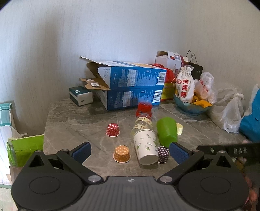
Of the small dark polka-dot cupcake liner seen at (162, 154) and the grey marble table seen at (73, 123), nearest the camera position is the small dark polka-dot cupcake liner.
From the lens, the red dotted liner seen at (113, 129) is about 39.3 cm away.
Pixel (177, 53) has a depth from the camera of 91.0 cm.
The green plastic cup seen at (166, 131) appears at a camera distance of 36.8 cm.
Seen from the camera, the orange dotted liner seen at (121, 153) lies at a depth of 30.3 cm.
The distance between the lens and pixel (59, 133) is 38.2 cm.
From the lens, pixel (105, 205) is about 3.9 cm away.
